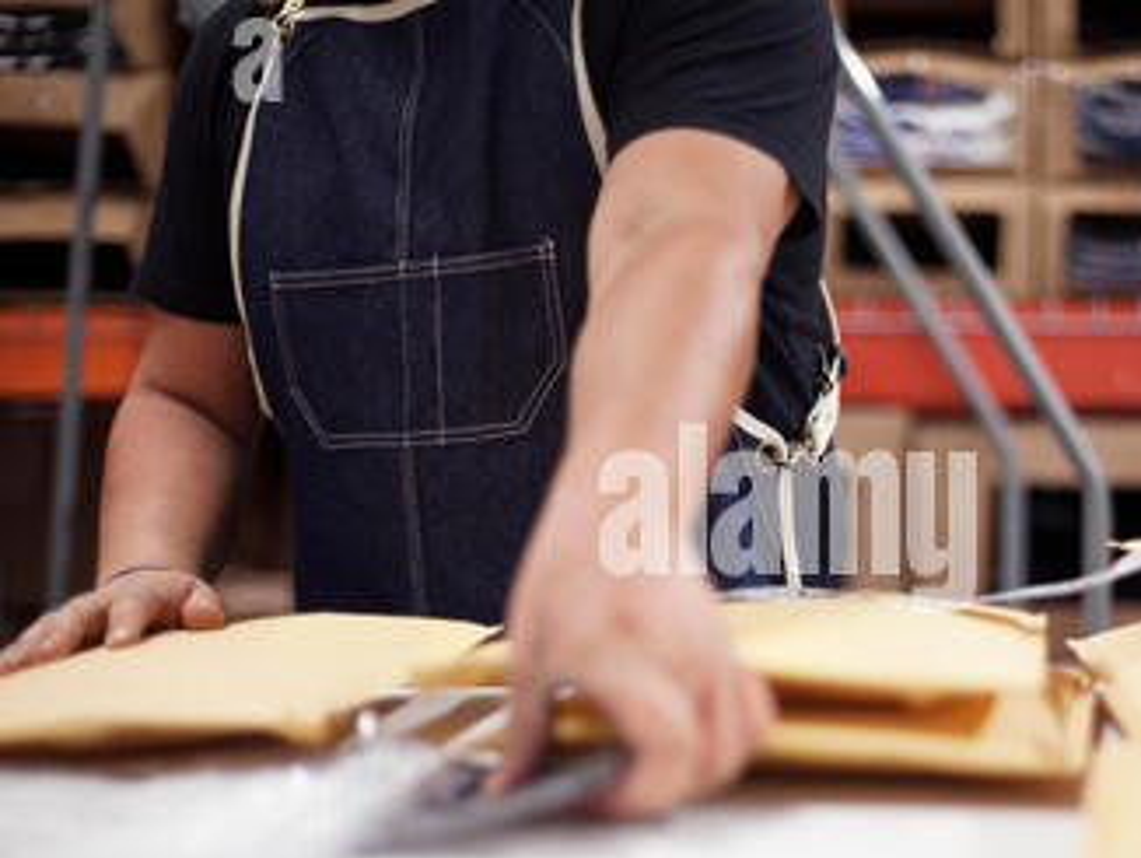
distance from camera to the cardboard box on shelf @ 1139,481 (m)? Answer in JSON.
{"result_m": 1.850}
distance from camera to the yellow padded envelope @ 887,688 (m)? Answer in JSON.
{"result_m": 0.774}
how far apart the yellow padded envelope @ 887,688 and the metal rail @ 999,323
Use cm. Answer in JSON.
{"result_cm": 88.3}
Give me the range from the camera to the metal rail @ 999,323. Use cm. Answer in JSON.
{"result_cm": 160.6}
